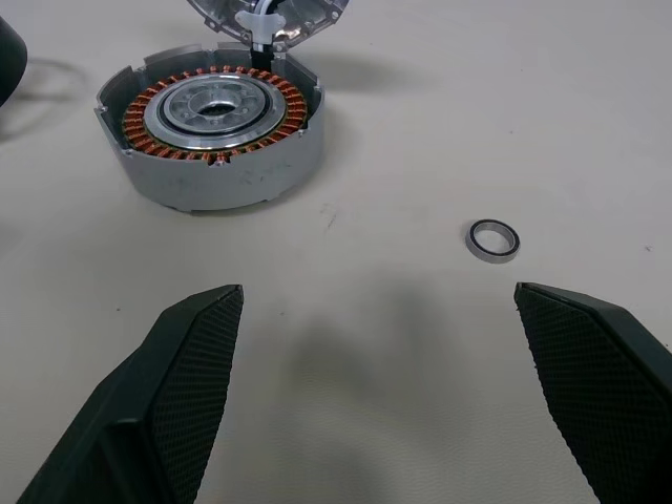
> So is the point at (467, 253) further from the camera than 200 millimetres, would you say?
[A] Yes [B] No
B
> whats closer to the camera the point at (630, 414) or the point at (462, 225)
[A] the point at (462, 225) [B] the point at (630, 414)
B
> The point at (213, 82) or the point at (578, 458), which one's closer?
[A] the point at (213, 82) [B] the point at (578, 458)
B
